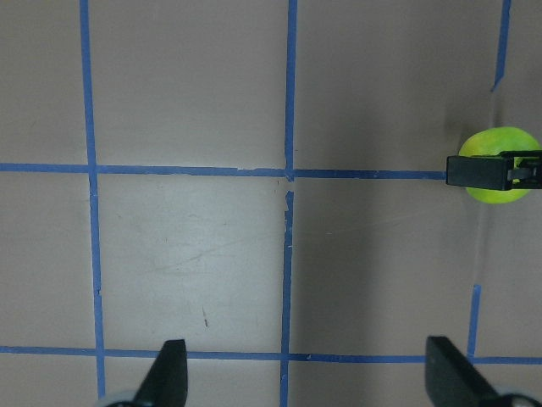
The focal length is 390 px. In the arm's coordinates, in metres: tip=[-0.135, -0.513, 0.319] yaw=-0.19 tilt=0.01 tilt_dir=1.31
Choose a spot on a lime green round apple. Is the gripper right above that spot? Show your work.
Lime green round apple: pixel (489, 142)
Going straight down, the gripper lands at: (285, 224)
Offset right in the picture: about 0.221 m
Offset up in the picture: about 0.092 m
Picture right, in the arm's axes = (cos(yaw), sin(yaw)) = (cos(-0.19), sin(-0.19)) = (0.982, -0.189)
Picture up, in the arm's axes = (-sin(yaw), cos(yaw)) = (0.189, 0.982)
Move = offset right * picture right + offset up * picture up = 0.221 * (0.982, -0.189) + 0.092 * (0.189, 0.982) = (0.234, 0.049) m
Target = tip + move = (-0.135, -0.513) + (0.234, 0.049) = (0.099, -0.464) m
Length of the move = sqrt(0.234^2 + 0.049^2) = 0.239 m
Lined up (within 0.02 m)? 0.239 >= 0.02, so no
